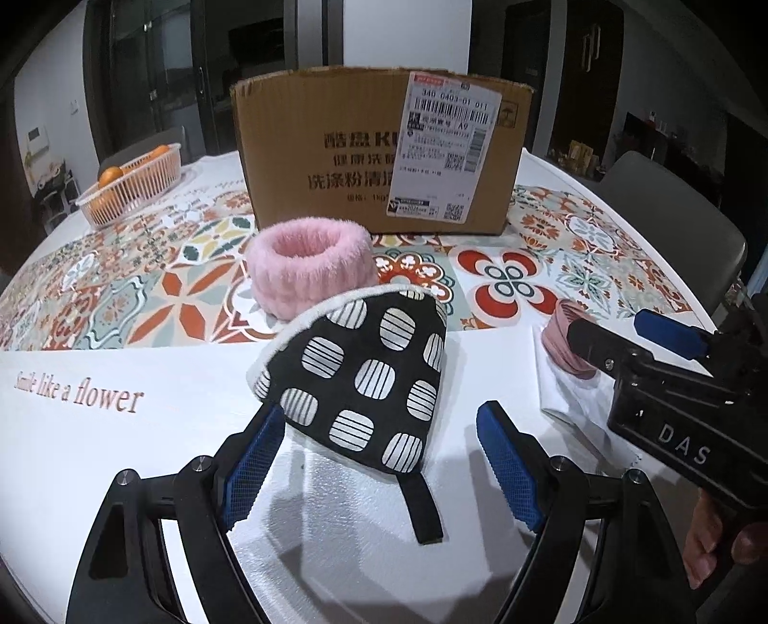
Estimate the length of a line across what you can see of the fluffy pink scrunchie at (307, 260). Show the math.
True size ≈ 7.7 cm
Edge pixels: (251, 285), (369, 236)
Apparent size = √((369 - 251)² + (285 - 236)²) = 128 px
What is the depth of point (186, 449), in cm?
12.6
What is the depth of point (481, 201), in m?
0.235
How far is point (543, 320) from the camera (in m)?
0.193
